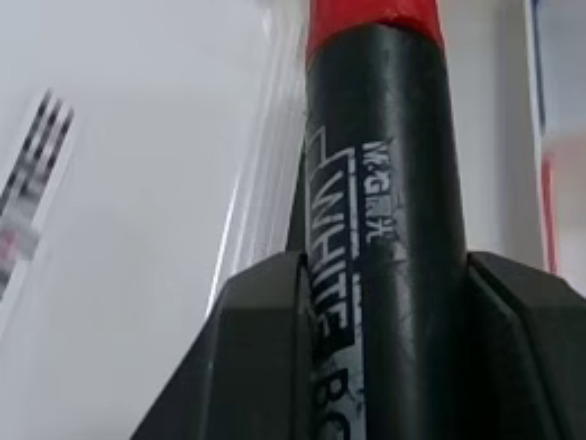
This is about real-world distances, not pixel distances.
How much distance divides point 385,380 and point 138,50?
0.12 metres

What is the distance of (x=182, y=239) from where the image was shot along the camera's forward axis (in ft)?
0.53

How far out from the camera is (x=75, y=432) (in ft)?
0.43

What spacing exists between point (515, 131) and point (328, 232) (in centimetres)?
9.9

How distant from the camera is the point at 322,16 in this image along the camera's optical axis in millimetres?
121

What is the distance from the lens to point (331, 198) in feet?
0.32

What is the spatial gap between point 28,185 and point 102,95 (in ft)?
0.09

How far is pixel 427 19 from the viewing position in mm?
117

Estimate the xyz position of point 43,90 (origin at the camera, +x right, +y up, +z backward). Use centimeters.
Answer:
(-4.4, 2.3, -15.9)

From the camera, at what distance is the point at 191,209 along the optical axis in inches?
6.56

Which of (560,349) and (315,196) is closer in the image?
(560,349)

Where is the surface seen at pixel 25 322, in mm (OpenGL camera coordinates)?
(-41, -16, -136)

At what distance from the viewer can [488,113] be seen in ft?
0.62

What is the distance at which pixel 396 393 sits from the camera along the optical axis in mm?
79

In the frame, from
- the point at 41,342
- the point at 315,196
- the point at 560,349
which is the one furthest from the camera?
the point at 41,342

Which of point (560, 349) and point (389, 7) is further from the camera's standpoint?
point (389, 7)

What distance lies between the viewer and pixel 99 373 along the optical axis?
140 mm

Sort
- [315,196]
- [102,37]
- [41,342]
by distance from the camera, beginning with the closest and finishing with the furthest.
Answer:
[315,196], [41,342], [102,37]

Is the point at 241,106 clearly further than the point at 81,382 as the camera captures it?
Yes

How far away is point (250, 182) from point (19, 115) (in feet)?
0.15

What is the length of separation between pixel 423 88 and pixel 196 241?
0.07 m

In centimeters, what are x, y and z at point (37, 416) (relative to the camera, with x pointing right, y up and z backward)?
(-3.7, -2.9, -13.0)
